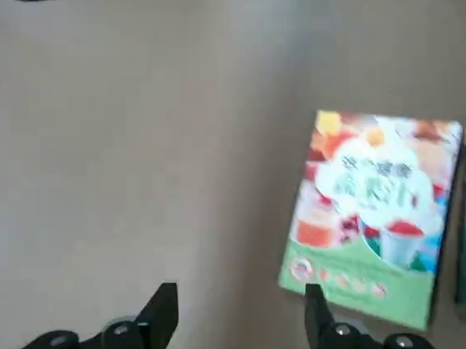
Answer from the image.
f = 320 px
How broad is the colourful book seen at (366, 234)? Give it in centimetres. A rough figure will do. Just the number.

17

Estimate how far from the lens the colourful book seen at (366, 234) is. Give it in centimetres. A rough figure will do. Just the number.

39

